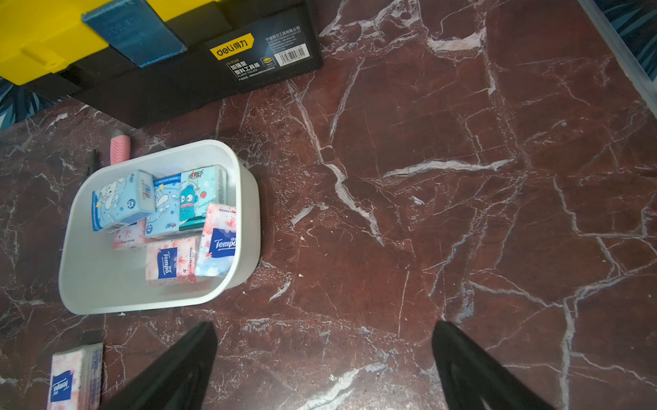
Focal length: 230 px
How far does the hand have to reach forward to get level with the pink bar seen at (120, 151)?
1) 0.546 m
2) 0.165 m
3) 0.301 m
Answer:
3) 0.301 m
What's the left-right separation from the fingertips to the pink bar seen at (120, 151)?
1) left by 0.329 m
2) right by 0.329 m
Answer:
1) left by 0.329 m
